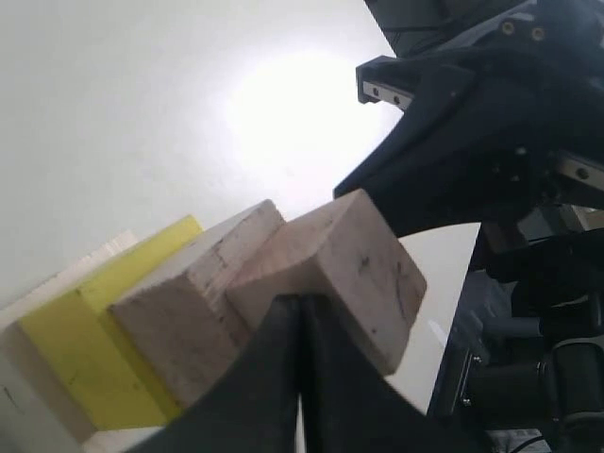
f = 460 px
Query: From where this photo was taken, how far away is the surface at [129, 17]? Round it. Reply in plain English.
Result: The surface at [129, 17] is at a depth of 42 cm.
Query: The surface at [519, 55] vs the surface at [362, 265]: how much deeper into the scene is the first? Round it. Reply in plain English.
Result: The additional distance from the camera to the surface at [519, 55], beyond the surface at [362, 265], is 5 cm.
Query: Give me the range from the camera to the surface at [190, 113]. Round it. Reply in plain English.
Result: The surface at [190, 113] appears at a camera distance of 43 cm.
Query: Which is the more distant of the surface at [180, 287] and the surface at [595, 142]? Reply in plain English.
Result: Looking at the surface at [180, 287] and the surface at [595, 142], the one further back is the surface at [595, 142].
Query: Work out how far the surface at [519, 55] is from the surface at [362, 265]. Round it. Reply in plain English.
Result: The straight-line distance between the surface at [519, 55] and the surface at [362, 265] is 11 cm.
